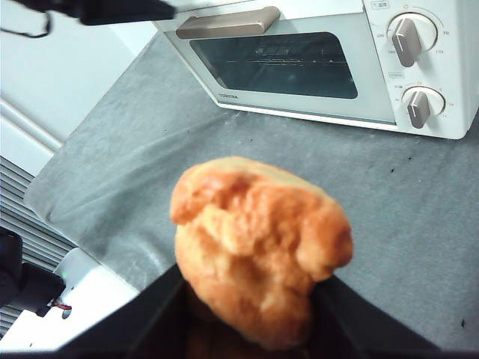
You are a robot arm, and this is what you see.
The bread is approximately 4 cm in width.
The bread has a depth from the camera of 8 cm.
